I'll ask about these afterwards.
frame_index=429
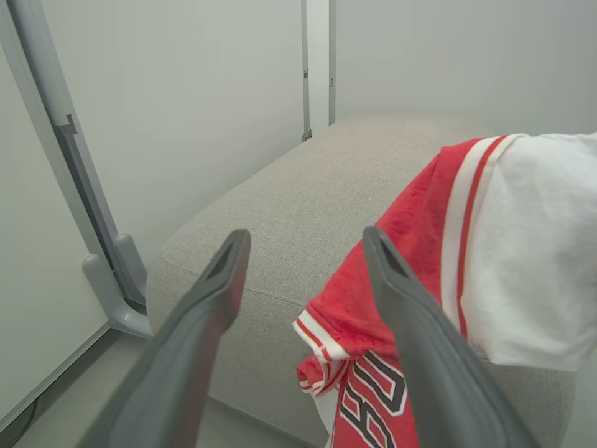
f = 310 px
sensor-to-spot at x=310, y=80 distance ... 142.5cm
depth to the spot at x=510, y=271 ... 13.6cm
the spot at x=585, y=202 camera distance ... 11.8cm
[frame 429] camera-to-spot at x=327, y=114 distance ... 147.5cm
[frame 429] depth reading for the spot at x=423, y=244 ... 16.5cm
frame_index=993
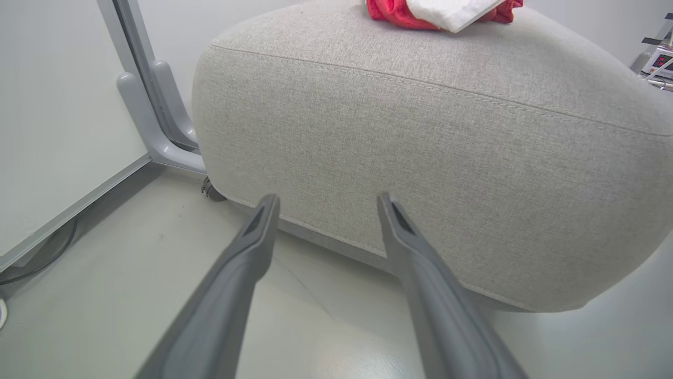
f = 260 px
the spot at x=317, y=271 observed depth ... 44.5cm
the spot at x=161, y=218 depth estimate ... 51.3cm
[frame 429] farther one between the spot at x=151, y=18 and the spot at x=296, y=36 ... the spot at x=296, y=36
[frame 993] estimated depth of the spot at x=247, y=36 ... 29.6cm
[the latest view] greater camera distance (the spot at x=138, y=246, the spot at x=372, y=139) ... the spot at x=138, y=246
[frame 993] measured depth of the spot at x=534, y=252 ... 24.2cm
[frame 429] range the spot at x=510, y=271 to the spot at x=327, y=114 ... 145.3cm
